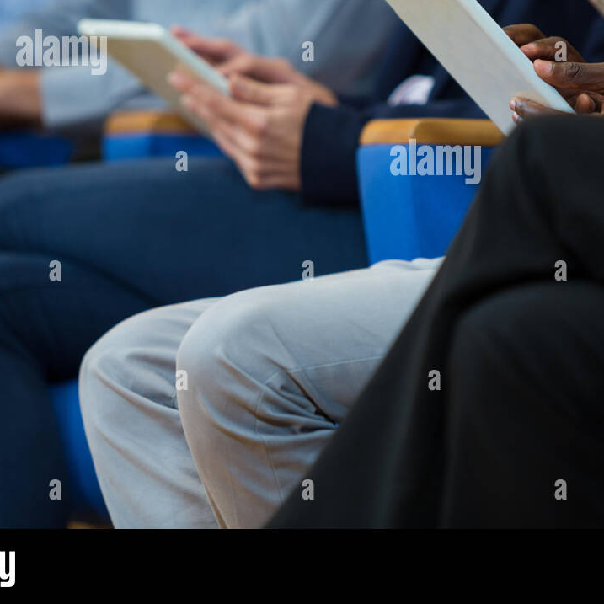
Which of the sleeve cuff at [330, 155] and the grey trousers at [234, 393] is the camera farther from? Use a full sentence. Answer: Given the sleeve cuff at [330, 155] and the grey trousers at [234, 393], the farther one from the lens is the sleeve cuff.
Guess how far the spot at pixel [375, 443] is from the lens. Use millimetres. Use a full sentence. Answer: The distance between the lens and the spot at pixel [375, 443] is 1537 mm.
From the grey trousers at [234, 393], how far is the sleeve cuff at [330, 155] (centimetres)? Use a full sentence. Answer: The estimated distance from the sleeve cuff at [330, 155] to the grey trousers at [234, 393] is 52.6 cm.
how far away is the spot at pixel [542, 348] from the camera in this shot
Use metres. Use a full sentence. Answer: From the lens, the spot at pixel [542, 348] is about 1.459 m away.
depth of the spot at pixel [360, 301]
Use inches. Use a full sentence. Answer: The camera sees the spot at pixel [360, 301] at a depth of 72.0 in.
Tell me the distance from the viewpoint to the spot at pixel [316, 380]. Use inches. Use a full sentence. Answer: Relative to the camera, the spot at pixel [316, 380] sits at a depth of 71.1 in.
